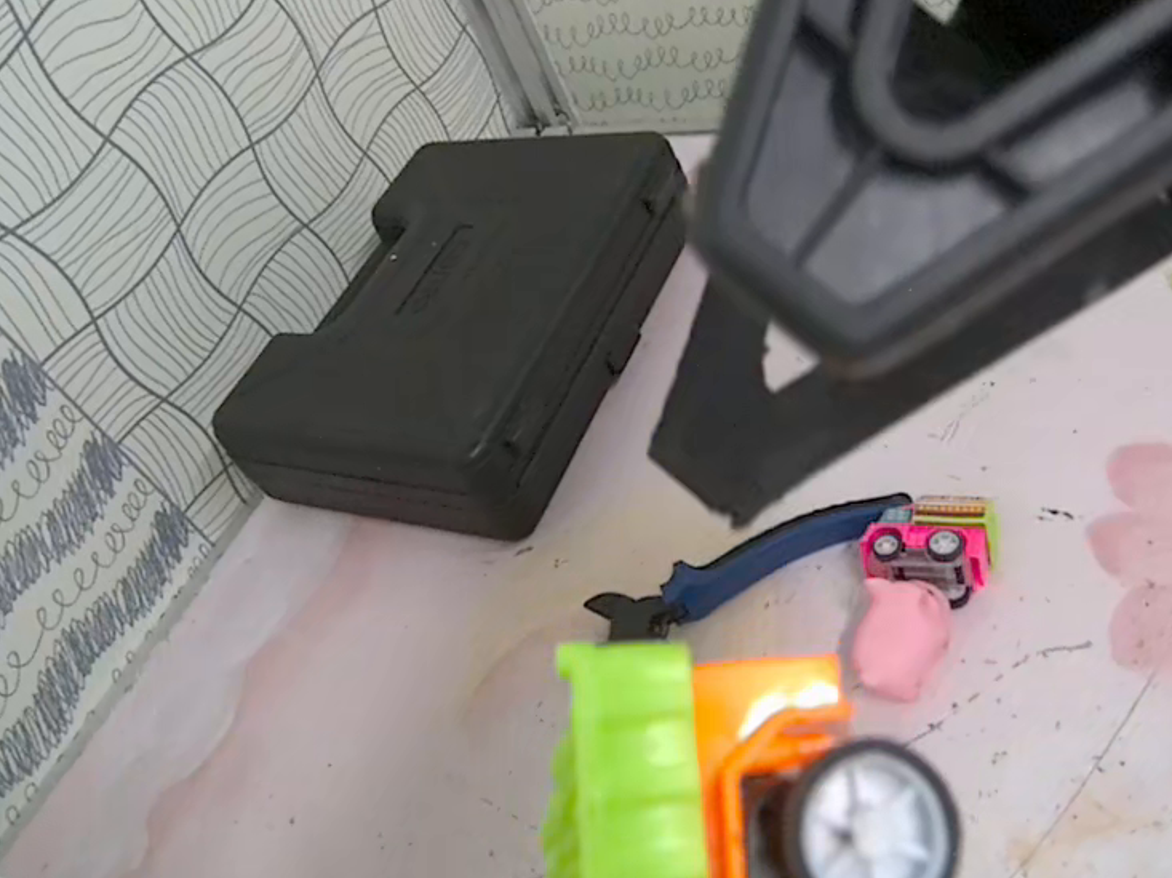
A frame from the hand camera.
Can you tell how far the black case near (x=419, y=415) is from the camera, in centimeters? 51.1
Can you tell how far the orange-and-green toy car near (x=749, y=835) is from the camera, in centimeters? 8.6
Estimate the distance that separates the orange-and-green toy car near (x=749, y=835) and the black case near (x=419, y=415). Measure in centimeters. 44.8
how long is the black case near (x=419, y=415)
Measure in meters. 0.233
